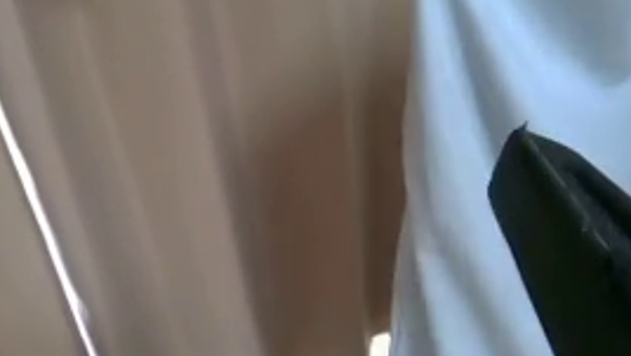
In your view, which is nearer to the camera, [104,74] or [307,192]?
[104,74]

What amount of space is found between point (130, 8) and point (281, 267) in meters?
0.398

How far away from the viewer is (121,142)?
2.418 ft

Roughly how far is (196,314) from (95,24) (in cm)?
39.3

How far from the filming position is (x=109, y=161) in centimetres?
73.7

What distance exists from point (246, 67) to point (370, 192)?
26.2 cm

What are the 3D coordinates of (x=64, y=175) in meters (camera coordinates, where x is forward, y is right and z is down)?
(0.706, -0.238, -0.003)

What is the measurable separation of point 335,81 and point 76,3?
0.297m

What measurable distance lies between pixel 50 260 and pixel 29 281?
33 millimetres

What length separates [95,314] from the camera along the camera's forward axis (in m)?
0.820

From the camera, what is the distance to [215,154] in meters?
0.804

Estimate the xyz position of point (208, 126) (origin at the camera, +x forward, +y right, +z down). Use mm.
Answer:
(780, -110, -53)

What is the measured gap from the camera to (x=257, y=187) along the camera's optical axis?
33.81 inches

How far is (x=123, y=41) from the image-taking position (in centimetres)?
68.2

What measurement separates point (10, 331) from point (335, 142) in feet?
1.348

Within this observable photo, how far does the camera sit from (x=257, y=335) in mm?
992

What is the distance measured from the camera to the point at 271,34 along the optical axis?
30.11 inches

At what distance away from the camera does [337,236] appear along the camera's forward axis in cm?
96.9

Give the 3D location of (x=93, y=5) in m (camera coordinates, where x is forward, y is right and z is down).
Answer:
(0.653, -0.193, -0.151)
